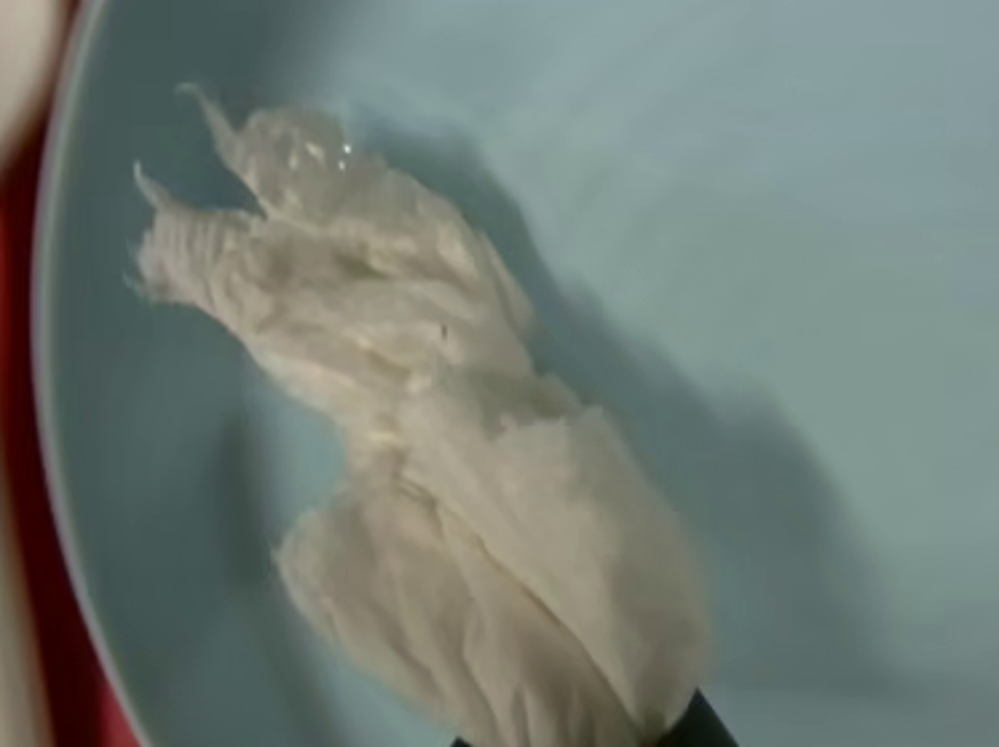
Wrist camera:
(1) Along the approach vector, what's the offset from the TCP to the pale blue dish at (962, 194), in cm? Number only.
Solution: 1.8
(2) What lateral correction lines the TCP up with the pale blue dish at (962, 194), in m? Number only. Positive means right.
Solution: 0.038
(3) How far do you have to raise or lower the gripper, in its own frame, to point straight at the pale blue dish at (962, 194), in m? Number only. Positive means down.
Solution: -0.053
